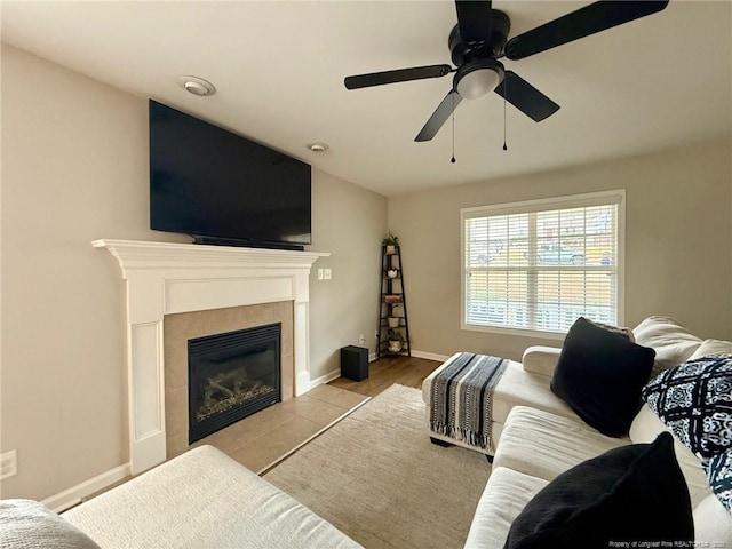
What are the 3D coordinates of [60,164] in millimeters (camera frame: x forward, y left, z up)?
(1644, 1686, 608)

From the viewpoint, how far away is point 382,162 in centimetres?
313

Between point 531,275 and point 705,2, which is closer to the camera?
point 705,2

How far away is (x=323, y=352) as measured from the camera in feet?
11.3

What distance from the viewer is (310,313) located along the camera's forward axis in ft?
10.8

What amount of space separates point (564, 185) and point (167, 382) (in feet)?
13.8

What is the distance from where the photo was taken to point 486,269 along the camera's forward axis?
3879mm

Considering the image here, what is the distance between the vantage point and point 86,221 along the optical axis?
5.69 feet

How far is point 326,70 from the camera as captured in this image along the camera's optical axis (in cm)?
169

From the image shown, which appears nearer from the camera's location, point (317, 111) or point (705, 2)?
point (705, 2)

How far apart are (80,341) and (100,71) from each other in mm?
1546

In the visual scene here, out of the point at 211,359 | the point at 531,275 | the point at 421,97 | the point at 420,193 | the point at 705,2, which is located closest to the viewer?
the point at 705,2

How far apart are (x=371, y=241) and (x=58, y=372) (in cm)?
326

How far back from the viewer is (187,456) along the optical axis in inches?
50.0

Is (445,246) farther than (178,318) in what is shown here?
Yes

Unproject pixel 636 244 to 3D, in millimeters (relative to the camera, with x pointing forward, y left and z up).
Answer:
(3008, -2728, 306)

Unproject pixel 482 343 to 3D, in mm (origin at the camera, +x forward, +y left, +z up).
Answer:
(3893, -1515, -903)

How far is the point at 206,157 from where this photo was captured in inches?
86.8

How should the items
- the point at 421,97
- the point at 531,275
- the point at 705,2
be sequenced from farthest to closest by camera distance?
the point at 531,275, the point at 421,97, the point at 705,2

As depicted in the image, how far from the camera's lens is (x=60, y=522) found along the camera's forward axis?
0.63 m

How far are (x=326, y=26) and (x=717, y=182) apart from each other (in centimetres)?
357

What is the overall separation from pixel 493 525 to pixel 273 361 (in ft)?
7.68

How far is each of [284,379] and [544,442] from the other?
2.26 meters
